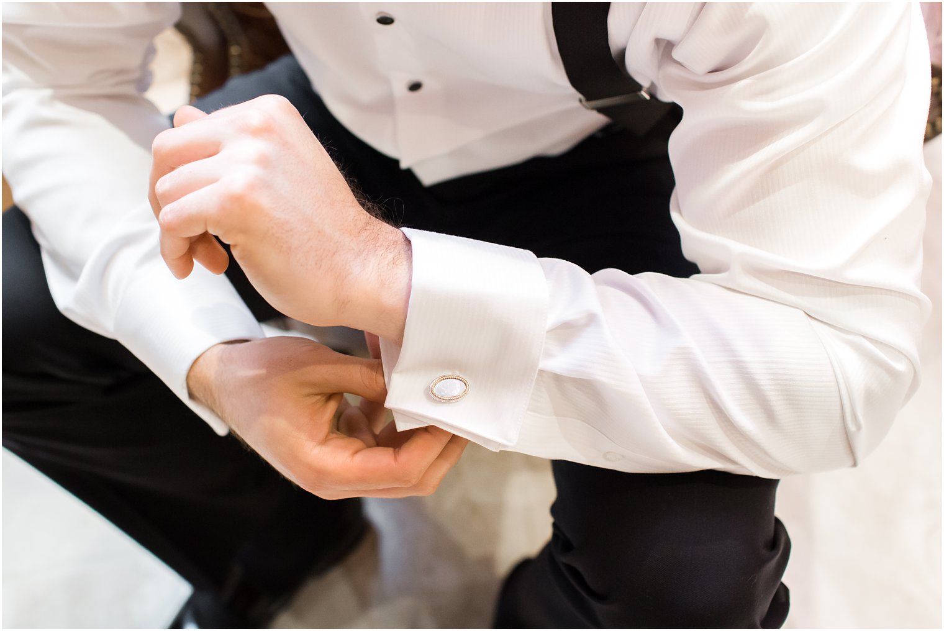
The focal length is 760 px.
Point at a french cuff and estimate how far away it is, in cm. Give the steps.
Position in the image: (467, 338)
Endpoints: (458, 435), (479, 242)
Apparent size = √((479 − 458)² + (435 − 242)²) = 194 px
Actual size ≈ 9.8 cm
Depth = focal length × actual size / apparent size = 760 × 9.8 / 194 = 38.4 cm
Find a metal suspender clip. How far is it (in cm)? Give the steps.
Position in the image: (615, 100)
Endpoints: (580, 104), (651, 96)
Apparent size = √((651 − 580)² + (104 − 96)²) = 71 px
Actual size ≈ 4.5 cm
Depth = focal length × actual size / apparent size = 760 × 4.5 / 71 = 48.2 cm
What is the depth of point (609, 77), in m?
0.463
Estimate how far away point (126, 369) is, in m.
0.555
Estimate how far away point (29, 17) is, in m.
0.518
